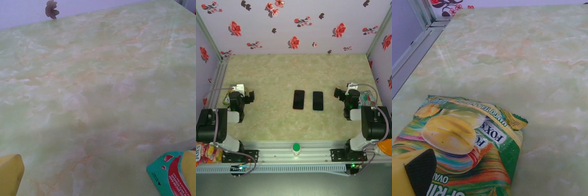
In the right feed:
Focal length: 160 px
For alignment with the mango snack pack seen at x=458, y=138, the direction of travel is left.
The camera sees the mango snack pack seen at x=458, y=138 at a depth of 145 millimeters.
